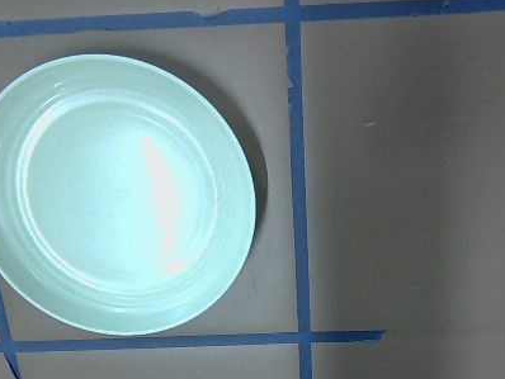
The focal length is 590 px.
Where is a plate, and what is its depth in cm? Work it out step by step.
Pixel: (112, 189)
Endpoints: (111, 56), (111, 334)
Size in the image = 334 - 56 = 278 px
Physical size: about 19.8 cm
Distance from the camera = focal length * physical size / size in the image = 590 * 19.8 / 278 = 42.0 cm
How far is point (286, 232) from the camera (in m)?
0.439
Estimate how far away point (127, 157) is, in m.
0.415
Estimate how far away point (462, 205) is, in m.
0.429
